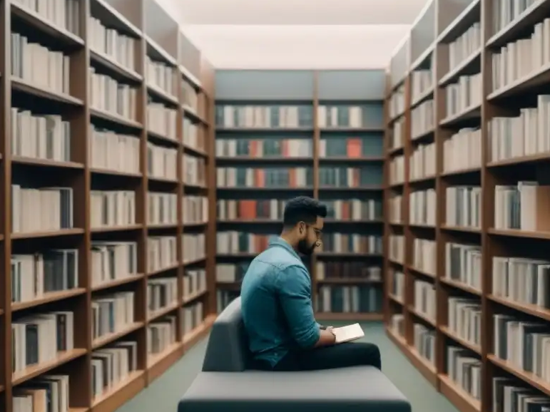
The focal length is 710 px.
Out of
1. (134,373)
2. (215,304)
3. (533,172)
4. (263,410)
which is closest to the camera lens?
(263,410)

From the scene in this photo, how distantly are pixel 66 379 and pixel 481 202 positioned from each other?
2.86 m

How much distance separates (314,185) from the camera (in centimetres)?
919

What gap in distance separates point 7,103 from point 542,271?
284 centimetres

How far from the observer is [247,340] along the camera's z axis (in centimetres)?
357

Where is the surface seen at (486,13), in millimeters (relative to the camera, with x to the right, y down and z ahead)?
(1339, -1218, 4481)

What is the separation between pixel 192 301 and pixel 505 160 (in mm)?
4929

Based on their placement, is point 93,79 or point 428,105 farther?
point 428,105

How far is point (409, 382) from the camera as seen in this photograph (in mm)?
5842

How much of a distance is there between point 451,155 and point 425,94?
1.03m

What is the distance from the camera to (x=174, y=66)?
7115mm

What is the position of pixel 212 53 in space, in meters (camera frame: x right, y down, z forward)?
(-0.90, -2.22, 10.39)

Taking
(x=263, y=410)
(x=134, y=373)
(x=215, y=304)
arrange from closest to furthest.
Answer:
(x=263, y=410), (x=134, y=373), (x=215, y=304)

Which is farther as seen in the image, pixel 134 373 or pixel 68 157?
pixel 134 373

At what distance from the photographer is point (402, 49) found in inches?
309

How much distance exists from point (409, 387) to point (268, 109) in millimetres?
4697

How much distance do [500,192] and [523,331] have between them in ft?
2.90

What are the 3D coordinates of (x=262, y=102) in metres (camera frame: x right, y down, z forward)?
(-0.16, -1.39, 9.55)

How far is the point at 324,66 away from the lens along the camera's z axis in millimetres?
10840

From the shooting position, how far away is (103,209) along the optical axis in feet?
16.8

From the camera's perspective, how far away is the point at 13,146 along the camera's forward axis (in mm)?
3786

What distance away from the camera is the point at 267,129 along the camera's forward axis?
9.30 m

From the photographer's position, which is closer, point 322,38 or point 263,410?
point 263,410
